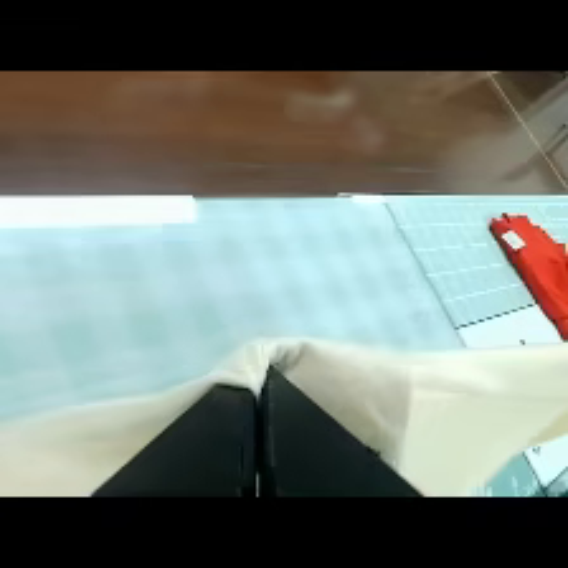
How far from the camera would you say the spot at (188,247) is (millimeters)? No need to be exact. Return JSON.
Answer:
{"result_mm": 692}
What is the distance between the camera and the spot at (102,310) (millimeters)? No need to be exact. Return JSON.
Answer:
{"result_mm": 578}
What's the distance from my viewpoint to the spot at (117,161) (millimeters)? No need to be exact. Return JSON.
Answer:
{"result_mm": 692}
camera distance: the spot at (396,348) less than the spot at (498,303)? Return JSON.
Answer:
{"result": true}
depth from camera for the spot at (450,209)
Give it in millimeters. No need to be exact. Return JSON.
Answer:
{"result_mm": 1163}
